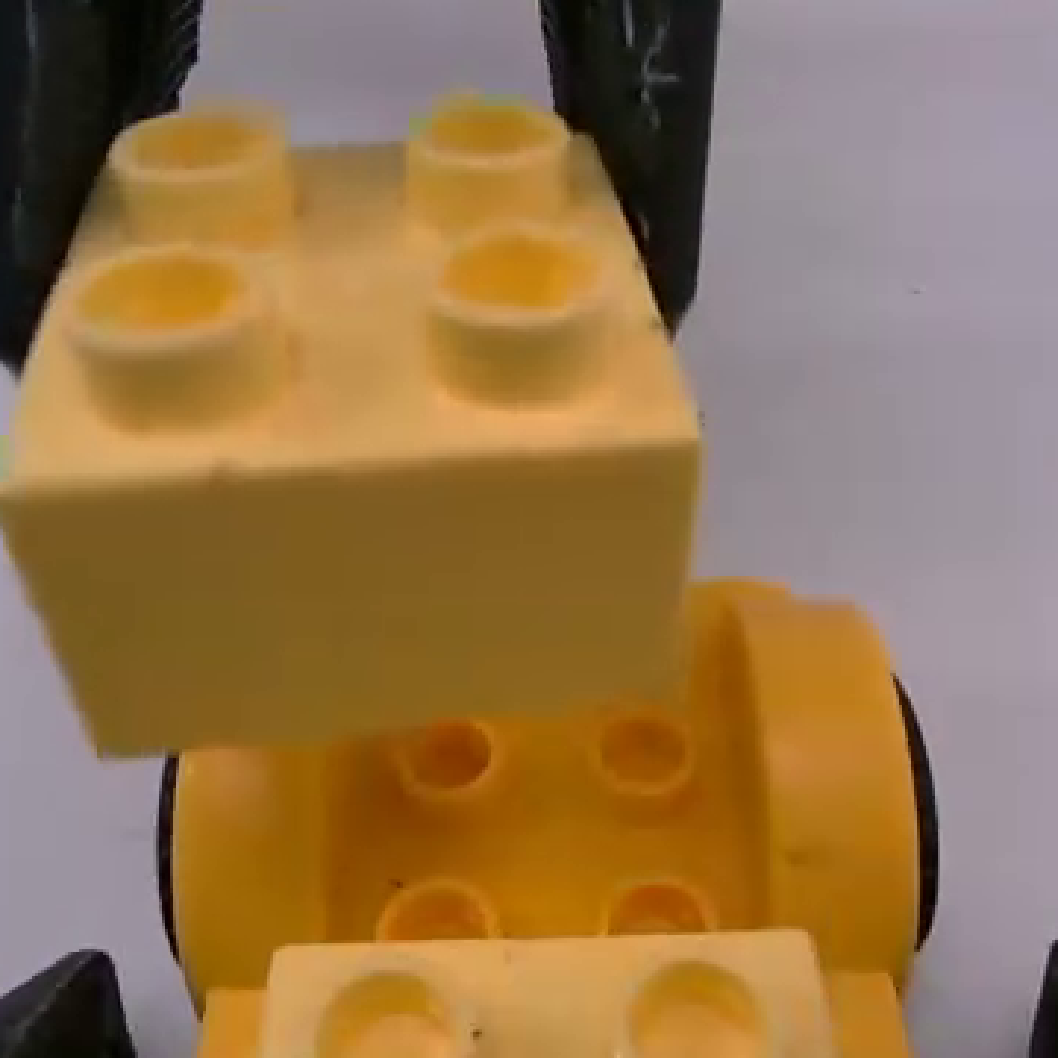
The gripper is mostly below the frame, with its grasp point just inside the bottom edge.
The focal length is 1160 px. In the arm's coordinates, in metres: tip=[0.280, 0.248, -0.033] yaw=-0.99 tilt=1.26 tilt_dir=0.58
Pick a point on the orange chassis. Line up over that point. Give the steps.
Orange chassis: pixel (818, 783)
Going straight down, the gripper lands at: (584, 1012)
Error right in the image ≈ 0.017 m
Error up in the image ≈ 0.007 m
Image right, in the arm's axes = (cos(yaw), sin(yaw)) = (cos(-0.99), sin(-0.99)) = (0.549, -0.836)
Image up, in the arm's axes = (-sin(yaw), cos(yaw)) = (0.836, 0.549)
Move = error right × image right + error up × image up = 0.017 × (0.549, -0.836) + 0.007 × (0.836, 0.549) = (0.015, -0.010) m
New position = tip + move = (0.280, 0.248) + (0.015, -0.010) = (0.295, 0.238) m
Length of the move = √(0.015² + (-0.010)²) = 0.018 m
Lined up to begin with (within 0.02 m)? 0.018 < 0.02, so yes
